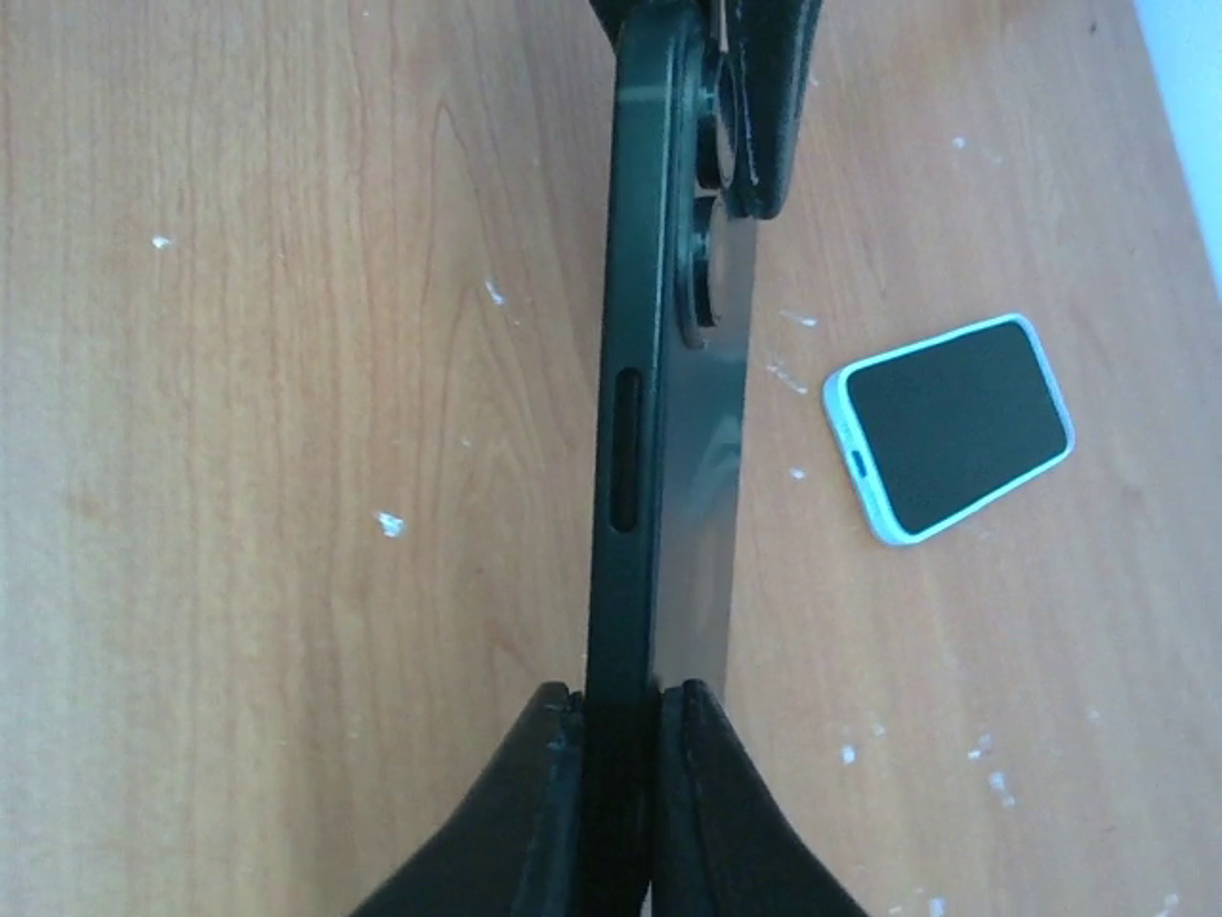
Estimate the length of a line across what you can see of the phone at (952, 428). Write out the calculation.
Real span: about 7.5 cm
Endpoints: (919, 343), (982, 505)
Apparent span = sqrt((982 - 919)^2 + (505 - 343)^2) = 174 px
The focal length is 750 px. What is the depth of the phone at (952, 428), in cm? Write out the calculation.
Distance from the camera = focal length * real span / apparent span = 750 * 7.5 / 174 = 32.3 cm
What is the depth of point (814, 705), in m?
0.265
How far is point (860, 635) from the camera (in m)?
0.284
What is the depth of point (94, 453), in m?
0.175
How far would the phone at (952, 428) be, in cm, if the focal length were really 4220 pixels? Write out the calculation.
Distance from the camera = focal length * real span / apparent span = 4220 * 7.5 / 174 = 181.9 cm
